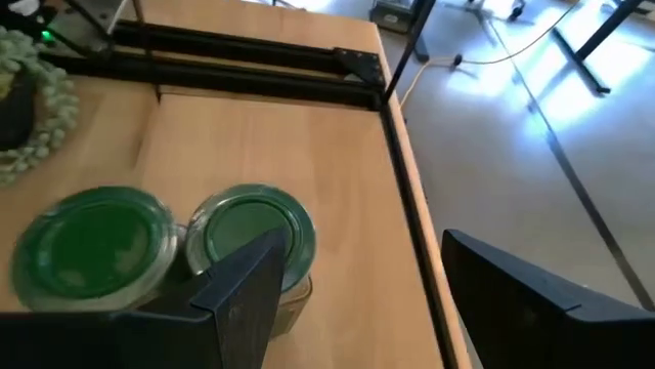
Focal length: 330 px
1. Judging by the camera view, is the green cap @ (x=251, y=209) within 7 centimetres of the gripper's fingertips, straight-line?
Yes
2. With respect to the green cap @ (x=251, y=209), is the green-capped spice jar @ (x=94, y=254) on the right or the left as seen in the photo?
Left
